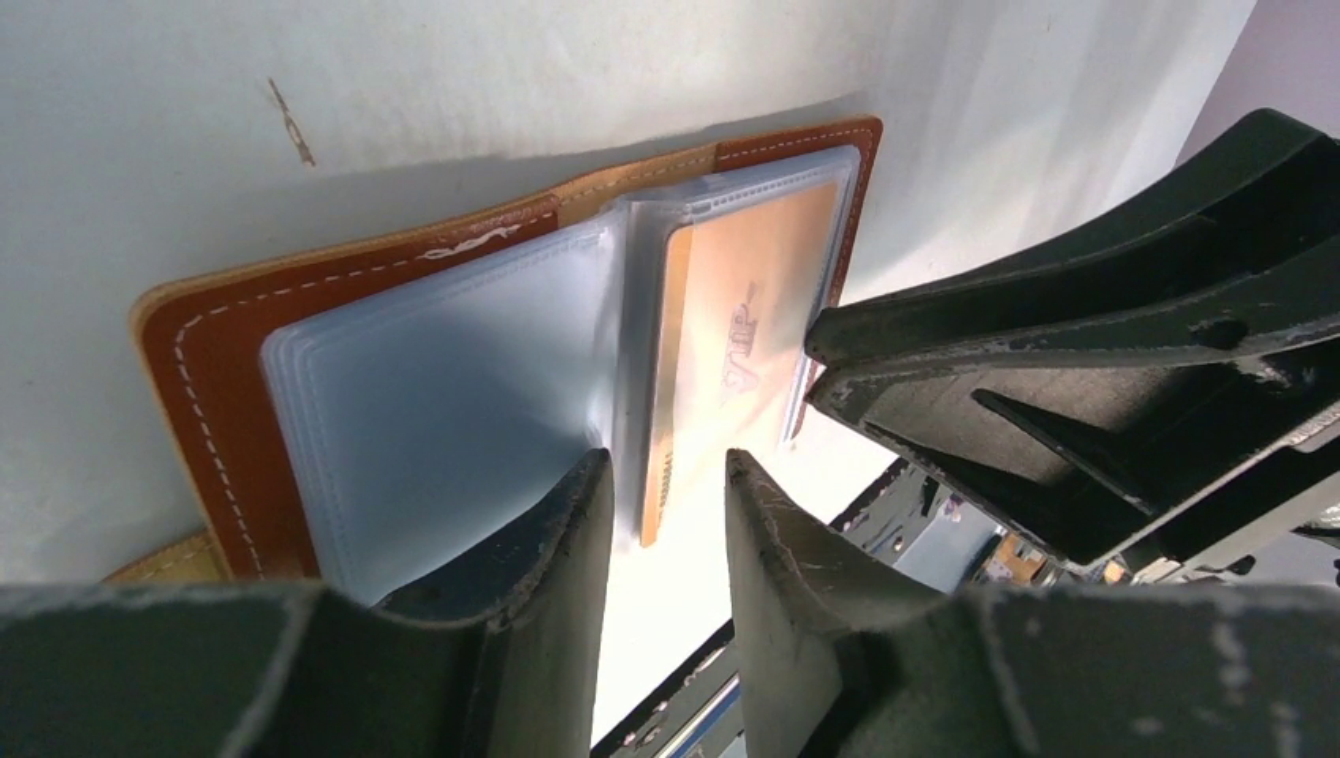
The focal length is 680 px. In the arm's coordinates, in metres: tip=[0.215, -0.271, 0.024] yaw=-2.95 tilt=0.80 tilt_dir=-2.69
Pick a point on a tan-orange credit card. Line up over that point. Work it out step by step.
Tan-orange credit card: pixel (746, 259)
Going straight down, the gripper lands at: (635, 439)
Gap right in the image ≈ 0.033 m
Gap up in the image ≈ 0.034 m
Image right, in the arm's axes = (cos(yaw), sin(yaw)) = (cos(-2.95), sin(-2.95)) = (-0.982, -0.190)
Image up, in the arm's axes = (-sin(yaw), cos(yaw)) = (0.190, -0.982)
Move = gap right × image right + gap up × image up = 0.033 × (-0.982, -0.190) + 0.034 × (0.190, -0.982) = (-0.026, -0.040) m
Goal = tip + move = (0.215, -0.271) + (-0.026, -0.040) = (0.189, -0.311) m
Length of the move = √((-0.026)² + (-0.040)²) = 0.048 m
Lined up already (within 0.02 m)? 0.048 ≥ 0.02, so no
